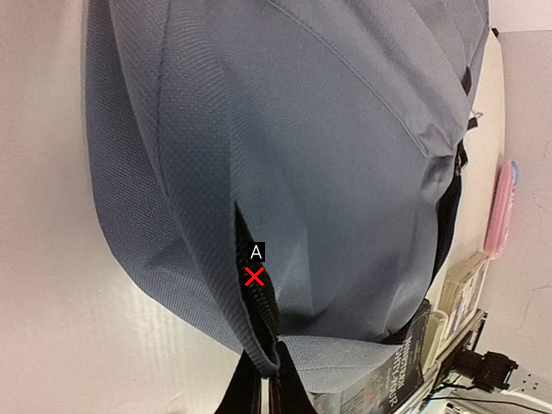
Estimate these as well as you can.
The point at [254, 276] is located three centimetres from the end effector's fingertips.
